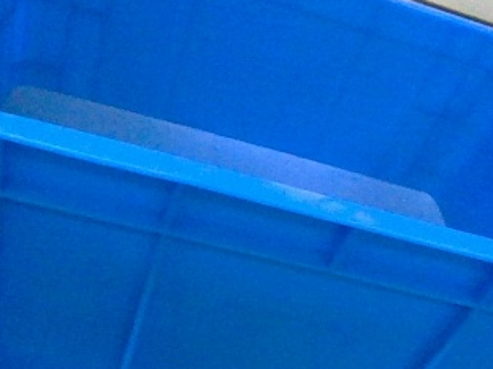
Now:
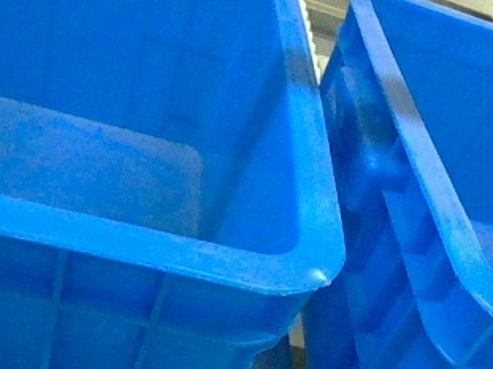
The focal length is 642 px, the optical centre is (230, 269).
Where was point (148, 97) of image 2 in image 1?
[400, 152]
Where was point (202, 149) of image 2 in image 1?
[436, 196]
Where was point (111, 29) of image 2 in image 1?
[387, 99]
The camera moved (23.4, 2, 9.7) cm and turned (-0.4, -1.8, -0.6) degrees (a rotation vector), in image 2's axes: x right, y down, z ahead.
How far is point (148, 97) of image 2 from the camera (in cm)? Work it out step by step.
Same point in image 1: (400, 152)
Lens distortion: small
Corrected for the turn = (400, 152) rotated by (0.4, 1.8, 0.6) degrees = (423, 148)
Disparity in x = 423 - 148 = 275 px
Pixels from centre = 423 - 230 = 193 px
Depth = (focal length * move right - pixels from centre * move ahead) / disparity = (642 * 23.4 - 193 * 9.7) / 275 = (15022.8 - 1872.1) / 275 = 13150.7 / 275 = 47.8 cm
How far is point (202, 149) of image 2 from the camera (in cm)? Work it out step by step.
Same point in image 1: (436, 196)
Lens distortion: small
Corrected for the turn = (436, 196) rotated by (0.4, 1.8, 0.6) degrees = (459, 193)
Disparity in x = 459 - 202 = 257 px
Pixels from centre = 459 - 230 = 229 px
Depth = (focal length * move right - pixels from centre * move ahead) / disparity = (642 * 23.4 - 229 * 9.7) / 257 = (15022.8 - 2221.3) / 257 = 12801.5 / 257 = 49.8 cm
